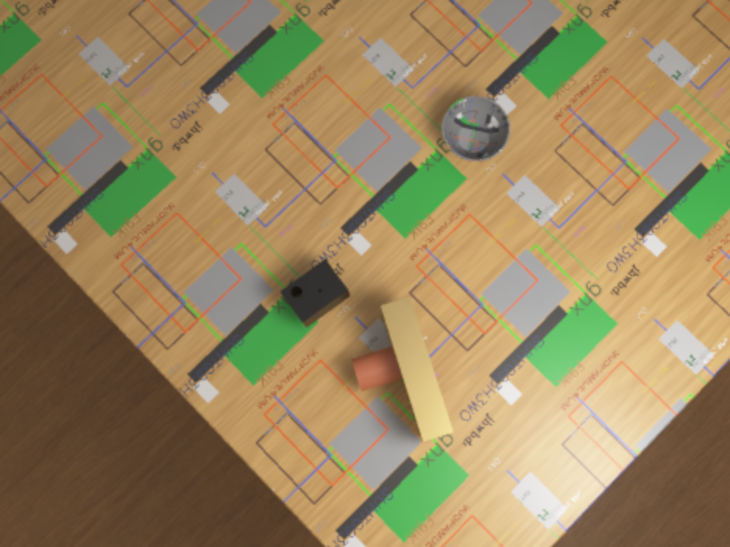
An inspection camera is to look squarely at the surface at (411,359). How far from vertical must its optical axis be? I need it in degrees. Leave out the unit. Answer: 0
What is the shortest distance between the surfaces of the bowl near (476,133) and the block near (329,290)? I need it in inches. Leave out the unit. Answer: 8.2
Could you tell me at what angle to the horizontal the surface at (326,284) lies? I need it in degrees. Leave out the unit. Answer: 2
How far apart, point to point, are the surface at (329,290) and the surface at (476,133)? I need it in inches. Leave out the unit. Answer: 11.3
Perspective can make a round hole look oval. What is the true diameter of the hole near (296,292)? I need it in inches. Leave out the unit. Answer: 0.6
